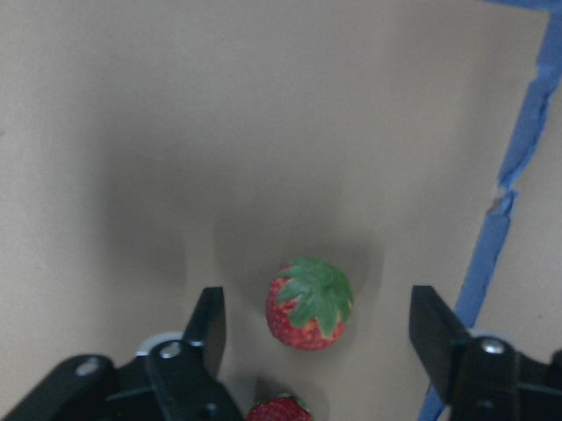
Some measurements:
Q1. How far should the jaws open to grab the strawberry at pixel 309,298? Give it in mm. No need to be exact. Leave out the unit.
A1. 29

